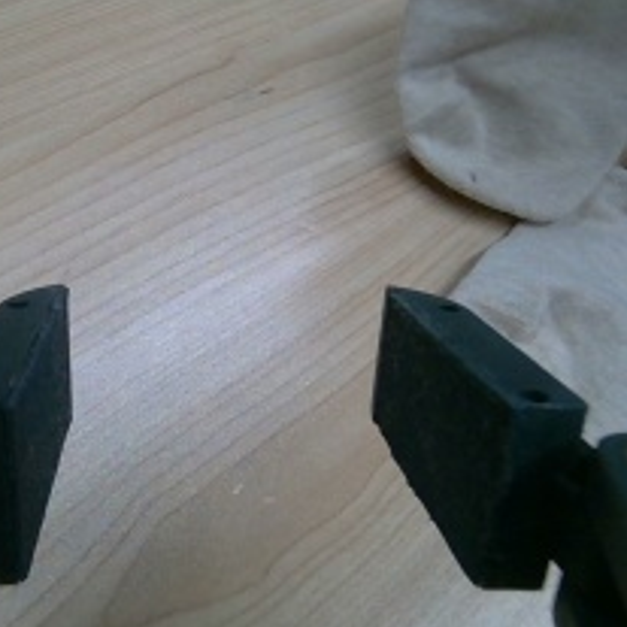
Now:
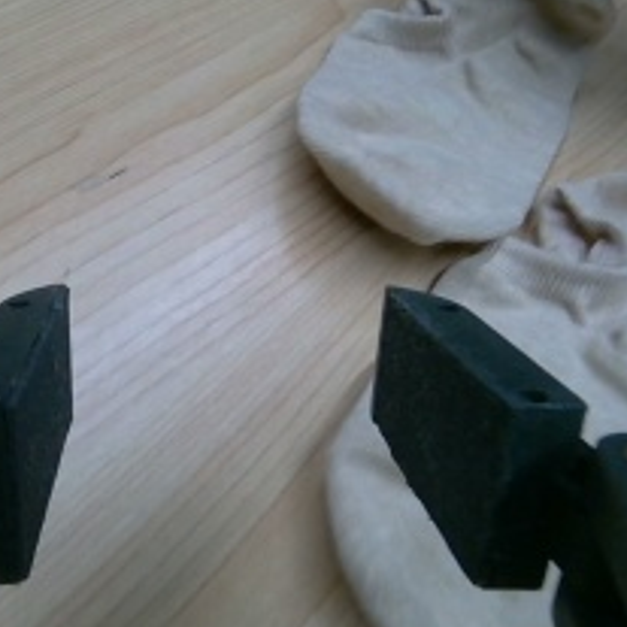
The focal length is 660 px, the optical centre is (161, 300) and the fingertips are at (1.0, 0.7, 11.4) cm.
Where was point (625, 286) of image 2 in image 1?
out of view
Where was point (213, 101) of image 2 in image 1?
[346, 45]
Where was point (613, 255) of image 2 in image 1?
out of view
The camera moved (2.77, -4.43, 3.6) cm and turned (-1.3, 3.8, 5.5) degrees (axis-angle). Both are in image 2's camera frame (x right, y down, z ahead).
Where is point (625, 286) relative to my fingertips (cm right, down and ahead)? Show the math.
Same point in image 1: out of view, so can't triangulate
Depth by eye ≈ 17.8 cm
Right of the camera ≈ 12.7 cm
Down from the camera ≈ -0.4 cm
From the fingertips = (right, down, depth) − fingertips = (12.7, -0.4, 17.8) − (1.0, 0.7, 11.4) = (11.7, -1.1, 6.4) cm
Between the fingers? no
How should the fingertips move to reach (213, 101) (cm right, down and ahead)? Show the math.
Same point in image 1: (346, 45)
Lens distortion: small
Corrected for the turn = (346, 45) rotated by (1.3, -3.8, -5.5) degrees = (275, 17)
Parallax in y = 17 − 101 = -84 px
Pixels from centre = 17 − 300 = -283 px
Depth = (focal length × move down − pixels from centre × move ahead) ÷ parallax = (660 × (-4.43) − (-283) × 3.6) ÷ (-84) = (-2923.8 − (-1018.8)) ÷ (-84) = -1905 ÷ (-84) = 22.7 cm
Right of the camera = (x − centre x) × depth ÷ focal length = (213 − 161) × 22.7 ÷ 660 = 1.8 cm
Down from the camera = (y − centre y) × depth ÷ focal length = (101 − 300) × 22.7 ÷ 660 = -6.8 cm
From the fingertips = (right, down, depth) − fingertips = (1.8, -6.8, 22.7) − (1.0, 0.7, 11.4) = (0.8, -7.5, 11.3) cm
Between the fingers? no
